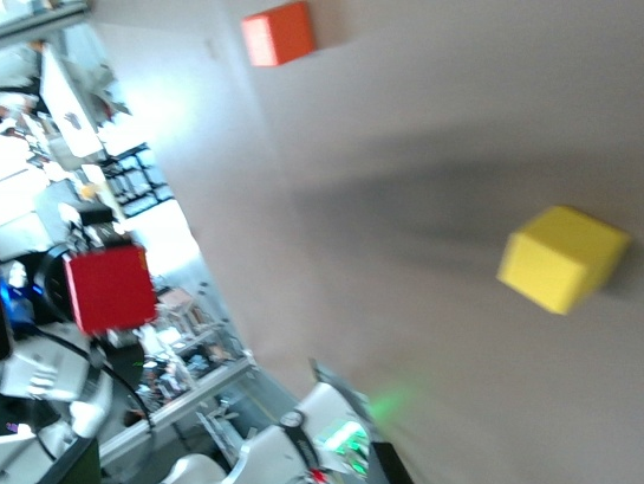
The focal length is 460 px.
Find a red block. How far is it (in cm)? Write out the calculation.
Pixel: (278, 32)
Endpoints: (247, 44), (311, 26)
Size in pixels = sqrt((311 - 247)**2 + (44 - 26)**2) = 66 px
Actual size ~ 6.9 cm
Distance = focal length * actual size / size in pixels = 460 * 6.9 / 66 = 48.1 cm
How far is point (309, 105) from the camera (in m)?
0.544
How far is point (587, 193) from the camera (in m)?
0.312
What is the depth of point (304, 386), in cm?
119.3
